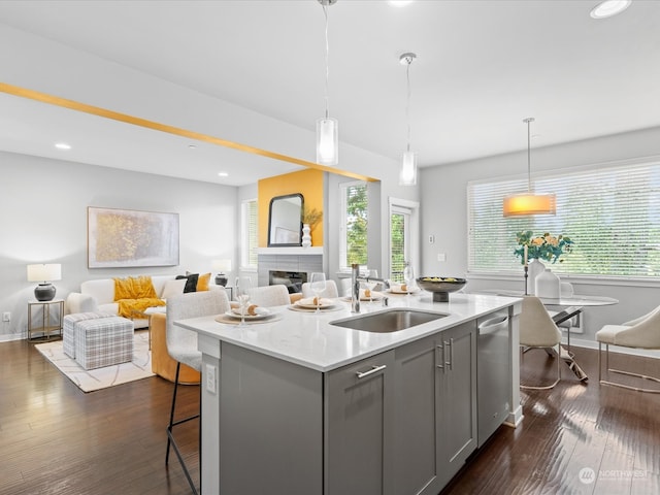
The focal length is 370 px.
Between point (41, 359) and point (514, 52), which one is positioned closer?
point (514, 52)

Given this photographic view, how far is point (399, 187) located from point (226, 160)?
108 inches

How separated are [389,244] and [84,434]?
407 centimetres

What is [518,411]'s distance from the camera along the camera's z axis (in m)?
2.72

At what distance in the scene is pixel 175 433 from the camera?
255 centimetres

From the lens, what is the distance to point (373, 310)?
2.25 metres

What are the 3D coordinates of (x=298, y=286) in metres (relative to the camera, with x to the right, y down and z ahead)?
(-0.54, 0.67, 6.44)

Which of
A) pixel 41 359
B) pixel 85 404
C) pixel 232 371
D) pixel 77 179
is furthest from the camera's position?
pixel 77 179

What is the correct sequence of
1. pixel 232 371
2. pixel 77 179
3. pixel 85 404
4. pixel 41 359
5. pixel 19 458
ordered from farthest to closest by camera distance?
pixel 77 179 > pixel 41 359 > pixel 85 404 > pixel 19 458 > pixel 232 371

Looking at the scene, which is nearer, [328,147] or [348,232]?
[328,147]

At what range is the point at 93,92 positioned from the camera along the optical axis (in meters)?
2.67

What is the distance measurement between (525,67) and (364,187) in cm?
325

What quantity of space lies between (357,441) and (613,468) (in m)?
1.80

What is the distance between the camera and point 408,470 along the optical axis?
1.63m

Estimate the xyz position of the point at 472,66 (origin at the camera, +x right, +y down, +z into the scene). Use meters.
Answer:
(1.08, -1.37, 2.83)

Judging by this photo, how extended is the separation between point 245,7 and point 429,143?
3.18 m

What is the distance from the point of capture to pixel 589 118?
3922mm

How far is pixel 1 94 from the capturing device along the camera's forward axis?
3395 mm

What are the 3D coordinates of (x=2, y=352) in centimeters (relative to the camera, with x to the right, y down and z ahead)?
(-410, 131, 468)

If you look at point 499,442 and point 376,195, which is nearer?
point 499,442

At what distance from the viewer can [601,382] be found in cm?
349

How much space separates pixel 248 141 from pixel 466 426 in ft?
9.94

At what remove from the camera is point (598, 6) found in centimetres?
213
